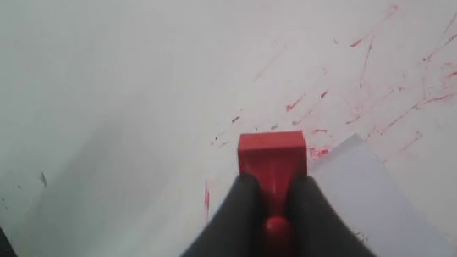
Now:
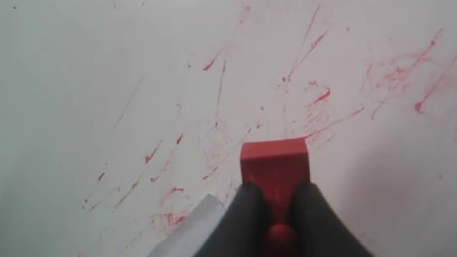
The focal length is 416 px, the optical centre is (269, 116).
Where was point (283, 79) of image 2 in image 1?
[424, 59]
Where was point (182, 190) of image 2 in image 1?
[325, 131]
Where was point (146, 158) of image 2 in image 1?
[288, 106]
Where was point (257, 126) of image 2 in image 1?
[399, 89]
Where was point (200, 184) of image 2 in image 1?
[343, 127]
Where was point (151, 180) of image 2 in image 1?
[293, 123]
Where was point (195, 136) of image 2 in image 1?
[340, 93]
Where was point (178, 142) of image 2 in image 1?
[322, 96]
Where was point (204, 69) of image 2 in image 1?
[351, 45]
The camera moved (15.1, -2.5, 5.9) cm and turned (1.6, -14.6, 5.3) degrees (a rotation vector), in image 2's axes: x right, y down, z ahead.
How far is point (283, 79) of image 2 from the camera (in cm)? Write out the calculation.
In image 1: (424, 59)
Lens distortion: small
With the camera's turn undone = (424, 59) rotated by (-1.6, 14.6, -5.3) degrees = (553, 42)
Shift in x = 553 − 283 = 270 px
Pixels from centre = 553 − 269 = 284 px
Depth = (focal length × move right − pixels from centre × move ahead) / shift = (416 × 15.1 − 284 × 5.9) / 270 = (6281.6 − 1675.6) / 270 = 4606 / 270 = 17.1 cm
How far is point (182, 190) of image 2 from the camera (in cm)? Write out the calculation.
In image 1: (325, 131)
Lens distortion: small
With the camera's turn undone = (325, 131) rotated by (-1.6, 14.6, -5.3) degrees = (441, 133)
Shift in x = 441 − 182 = 259 px
Pixels from centre = 441 − 269 = 172 px
Depth = (focal length × move right − pixels from centre × move ahead) / shift = (416 × 15.1 − 172 × 5.9) / 259 = (6281.6 − 1014.8) / 259 = 5266.8 / 259 = 20.3 cm
